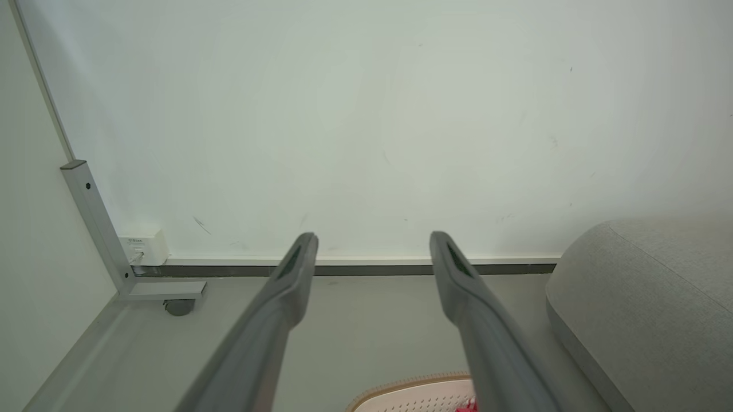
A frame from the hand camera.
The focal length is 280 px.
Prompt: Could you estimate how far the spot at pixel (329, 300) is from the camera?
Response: Roughly 757 millimetres.

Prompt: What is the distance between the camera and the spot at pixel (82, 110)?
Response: The depth is 559 millimetres.

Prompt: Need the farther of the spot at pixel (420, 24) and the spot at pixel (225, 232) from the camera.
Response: The farther one is the spot at pixel (225, 232).

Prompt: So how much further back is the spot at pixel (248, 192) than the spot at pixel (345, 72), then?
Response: 107 millimetres more distance.

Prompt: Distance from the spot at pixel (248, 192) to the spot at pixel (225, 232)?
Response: Roughly 140 millimetres.

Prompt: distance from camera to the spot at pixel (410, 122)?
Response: Depth: 639 millimetres.

